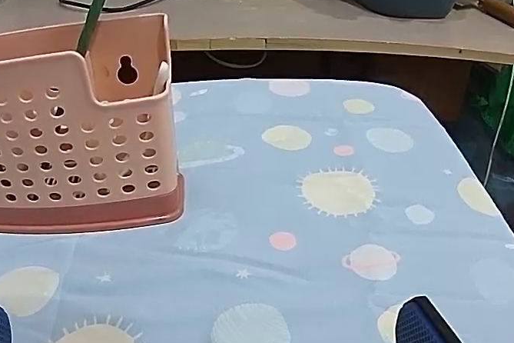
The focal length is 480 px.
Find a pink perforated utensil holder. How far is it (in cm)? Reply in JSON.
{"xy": [54, 134], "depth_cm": 31.7}
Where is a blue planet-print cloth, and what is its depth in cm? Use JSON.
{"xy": [200, 272], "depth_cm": 32.1}
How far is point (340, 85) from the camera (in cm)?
54.8
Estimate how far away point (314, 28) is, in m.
0.63
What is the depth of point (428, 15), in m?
0.68
